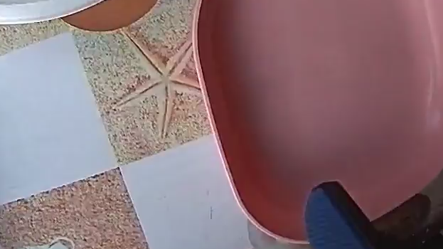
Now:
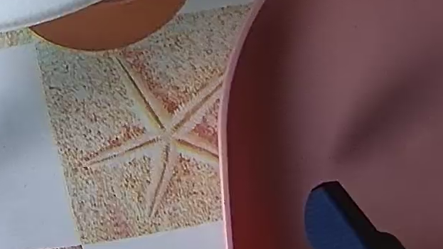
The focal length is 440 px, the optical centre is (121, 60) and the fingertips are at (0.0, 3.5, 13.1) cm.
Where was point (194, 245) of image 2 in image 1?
[196, 155]
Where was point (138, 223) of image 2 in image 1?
[155, 144]
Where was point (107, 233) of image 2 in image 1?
[135, 155]
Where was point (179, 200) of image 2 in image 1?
[180, 123]
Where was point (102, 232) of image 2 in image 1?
[131, 154]
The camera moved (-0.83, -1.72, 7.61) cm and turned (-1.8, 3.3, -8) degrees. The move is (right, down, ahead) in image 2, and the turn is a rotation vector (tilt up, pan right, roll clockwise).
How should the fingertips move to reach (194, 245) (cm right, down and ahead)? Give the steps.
Match in image 1: (196, 155)
Lens distortion: too large to triangulate
Depth by eye ~ 13.7 cm
Right of the camera ~ 2.4 cm
Down from the camera ~ 6.2 cm
From the fingertips = (right, down, depth) - fingertips = (2.4, 6.2, 13.7) - (0.0, 3.5, 13.1) = (2.4, 2.7, 0.6) cm
Is that point where the fingertips would close? no
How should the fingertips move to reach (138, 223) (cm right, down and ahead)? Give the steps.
Match in image 1: (155, 144)
Lens distortion: small
Corrected for the turn = (155, 144) rotated by (1.8, -3.3, 8) degrees = (119, 132)
Parallax in y = 132 - 223 = -91 px
Pixels from centre = 132 - 60 = 72 px
Depth = (focal length * move down - pixels from centre * move ahead) / parallax = (440 * (-1.72) - 72 * 7.61) / (-91) = (-756.8 - 547.92) / (-91) = -1304.72 / (-91) = 14.3 cm
Right of the camera ~ 0.6 cm
Down from the camera ~ 5.6 cm
From the fingertips = (right, down, depth) - fingertips = (0.6, 5.6, 14.3) - (0.0, 3.5, 13.1) = (0.6, 2.1, 1.2) cm
Is that point where the fingertips would close? no
